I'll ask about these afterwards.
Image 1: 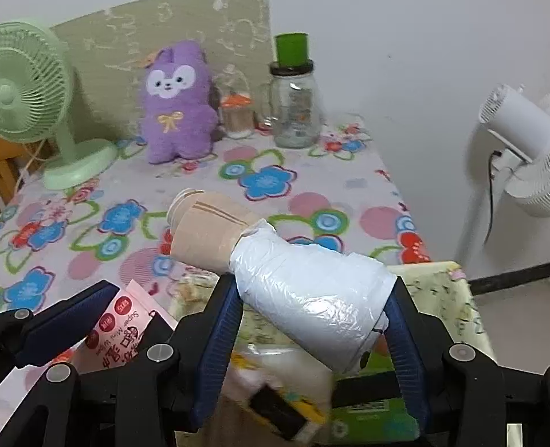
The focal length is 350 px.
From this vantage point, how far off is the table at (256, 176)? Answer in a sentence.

From the look of it, the table at (256, 176) is 52 cm from the camera.

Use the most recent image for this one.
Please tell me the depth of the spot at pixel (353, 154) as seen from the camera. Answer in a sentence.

Looking through the camera, the spot at pixel (353, 154) is about 54 cm away.

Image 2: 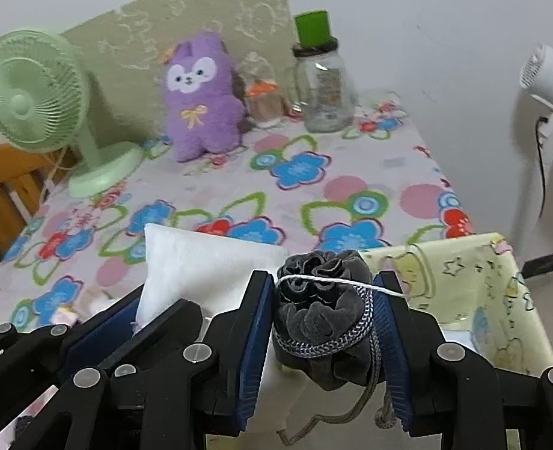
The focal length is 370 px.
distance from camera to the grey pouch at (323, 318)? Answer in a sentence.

From the viewpoint of this photo, the grey pouch at (323, 318) is 11 cm away.

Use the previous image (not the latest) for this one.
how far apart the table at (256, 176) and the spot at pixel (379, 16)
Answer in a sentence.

Measured in 3D, the distance from the table at (256, 176) to the spot at pixel (379, 16) is 39 cm.

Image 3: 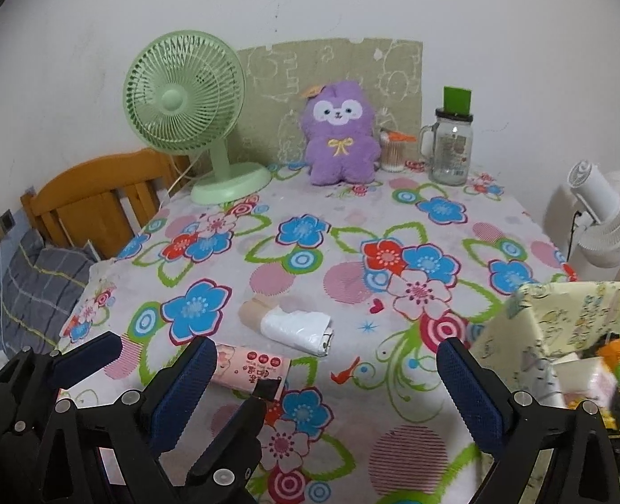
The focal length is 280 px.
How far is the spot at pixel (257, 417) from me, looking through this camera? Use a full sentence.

The distance from the camera to the spot at pixel (257, 417) comes out to 10 cm.

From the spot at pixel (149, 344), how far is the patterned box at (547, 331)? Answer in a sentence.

The real-world distance between the spot at pixel (149, 344) and the patterned box at (547, 331) is approximately 36 cm.

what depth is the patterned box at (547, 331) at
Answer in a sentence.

Along the camera's viewing axis, the patterned box at (547, 331) is 14 cm out.

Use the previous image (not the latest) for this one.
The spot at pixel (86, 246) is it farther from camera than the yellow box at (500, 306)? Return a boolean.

true

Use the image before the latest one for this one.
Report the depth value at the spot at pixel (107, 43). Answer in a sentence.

The spot at pixel (107, 43) lies at roughly 61 cm from the camera.

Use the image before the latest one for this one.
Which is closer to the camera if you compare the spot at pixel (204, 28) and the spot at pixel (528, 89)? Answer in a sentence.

In the comparison between the spot at pixel (204, 28) and the spot at pixel (528, 89), the closer to the camera is the spot at pixel (528, 89).

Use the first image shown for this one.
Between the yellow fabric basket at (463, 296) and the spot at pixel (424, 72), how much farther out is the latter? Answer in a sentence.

Depth-wise, the spot at pixel (424, 72) exceeds the yellow fabric basket at (463, 296) by 42 cm.

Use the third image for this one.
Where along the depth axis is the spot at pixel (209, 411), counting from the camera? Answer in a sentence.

The z-distance from the camera to the spot at pixel (209, 411) is 19 cm.

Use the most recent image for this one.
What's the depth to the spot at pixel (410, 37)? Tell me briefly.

The spot at pixel (410, 37) sits 41 cm from the camera.

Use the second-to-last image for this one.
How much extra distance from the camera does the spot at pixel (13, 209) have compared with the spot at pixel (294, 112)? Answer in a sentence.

Relative to the camera, the spot at pixel (13, 209) is deeper than the spot at pixel (294, 112) by 21 cm.

